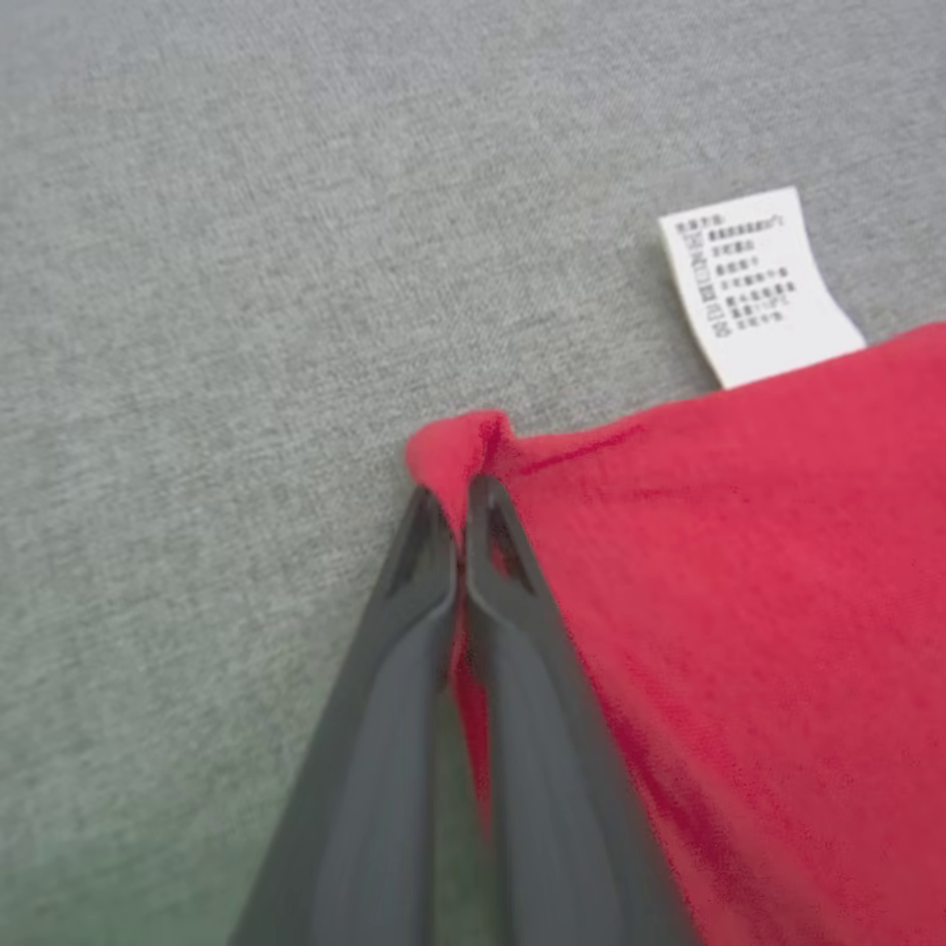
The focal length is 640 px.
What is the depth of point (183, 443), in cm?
10.0
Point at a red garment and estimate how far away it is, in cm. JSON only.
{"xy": [930, 563], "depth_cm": 9.6}
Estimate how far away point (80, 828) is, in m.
0.081
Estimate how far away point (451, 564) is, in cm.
8.3
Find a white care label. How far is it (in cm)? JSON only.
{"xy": [773, 326], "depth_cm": 10.9}
